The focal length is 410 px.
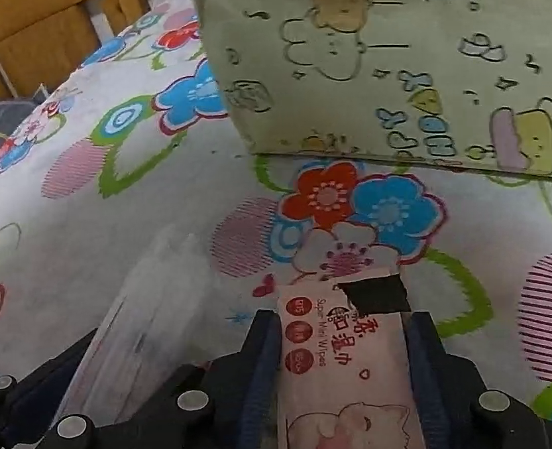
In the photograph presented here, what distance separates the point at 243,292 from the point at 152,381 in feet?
0.162

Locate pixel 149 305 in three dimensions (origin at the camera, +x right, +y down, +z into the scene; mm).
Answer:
(-43, 27, 131)

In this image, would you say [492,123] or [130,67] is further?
[130,67]

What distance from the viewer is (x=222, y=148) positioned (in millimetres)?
215

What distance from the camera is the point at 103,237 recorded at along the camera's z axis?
19.5 cm

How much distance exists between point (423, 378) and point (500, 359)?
38 millimetres

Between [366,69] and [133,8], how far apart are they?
70.1 cm

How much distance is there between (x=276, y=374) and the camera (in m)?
0.116

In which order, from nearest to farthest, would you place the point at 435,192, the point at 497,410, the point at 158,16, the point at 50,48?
1. the point at 497,410
2. the point at 435,192
3. the point at 158,16
4. the point at 50,48

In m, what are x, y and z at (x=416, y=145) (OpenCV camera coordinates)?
(0.056, -0.032, 0.156)

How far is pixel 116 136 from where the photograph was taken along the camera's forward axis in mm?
259

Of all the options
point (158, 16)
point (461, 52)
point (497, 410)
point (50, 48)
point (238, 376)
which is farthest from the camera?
point (50, 48)

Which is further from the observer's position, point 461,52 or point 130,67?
point 130,67

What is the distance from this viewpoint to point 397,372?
107 millimetres

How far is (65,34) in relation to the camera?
743 millimetres

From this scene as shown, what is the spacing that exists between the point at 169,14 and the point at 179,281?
1.348ft

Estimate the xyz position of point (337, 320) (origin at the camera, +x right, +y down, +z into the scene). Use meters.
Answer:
(0.019, 0.030, 0.124)

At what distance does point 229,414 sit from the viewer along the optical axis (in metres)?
0.078

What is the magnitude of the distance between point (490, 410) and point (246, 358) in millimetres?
58

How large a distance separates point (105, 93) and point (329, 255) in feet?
0.867

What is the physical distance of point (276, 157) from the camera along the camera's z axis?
0.198 metres

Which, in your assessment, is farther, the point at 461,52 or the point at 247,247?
the point at 247,247

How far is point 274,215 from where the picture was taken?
0.173 m
